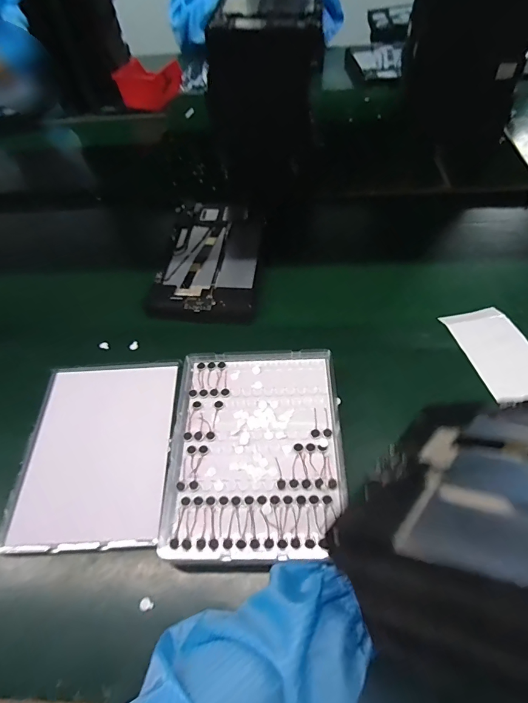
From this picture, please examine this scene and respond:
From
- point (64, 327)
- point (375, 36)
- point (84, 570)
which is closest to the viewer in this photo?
point (84, 570)

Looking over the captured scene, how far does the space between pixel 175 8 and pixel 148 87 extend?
0.384 metres

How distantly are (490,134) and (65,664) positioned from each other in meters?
0.938

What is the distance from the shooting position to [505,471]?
8.68 inches

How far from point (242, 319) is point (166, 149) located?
1.596 feet

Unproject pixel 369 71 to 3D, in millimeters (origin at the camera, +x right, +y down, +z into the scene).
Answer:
(243, -647, 923)

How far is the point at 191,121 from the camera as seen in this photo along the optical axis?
852 mm

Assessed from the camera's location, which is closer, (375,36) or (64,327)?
(64,327)

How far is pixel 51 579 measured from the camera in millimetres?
377

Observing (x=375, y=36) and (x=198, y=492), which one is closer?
(x=198, y=492)

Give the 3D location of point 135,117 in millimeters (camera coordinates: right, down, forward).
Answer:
(-296, -540, 921)

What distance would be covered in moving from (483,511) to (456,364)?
0.316m

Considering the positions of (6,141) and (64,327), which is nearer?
(64,327)

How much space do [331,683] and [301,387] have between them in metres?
0.251

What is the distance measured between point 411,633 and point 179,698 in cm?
17.1

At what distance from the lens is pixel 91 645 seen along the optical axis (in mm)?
350

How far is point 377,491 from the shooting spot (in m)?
0.249

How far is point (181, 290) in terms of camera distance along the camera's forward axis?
562 mm

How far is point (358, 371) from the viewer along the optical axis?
48.6 cm

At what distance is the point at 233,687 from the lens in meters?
0.282

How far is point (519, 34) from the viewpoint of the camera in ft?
1.954

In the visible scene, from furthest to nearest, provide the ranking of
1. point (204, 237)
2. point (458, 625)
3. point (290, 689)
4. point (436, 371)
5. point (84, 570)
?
point (204, 237), point (436, 371), point (84, 570), point (290, 689), point (458, 625)

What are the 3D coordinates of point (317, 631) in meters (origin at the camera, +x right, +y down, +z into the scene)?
(0.038, 0.201, 0.286)
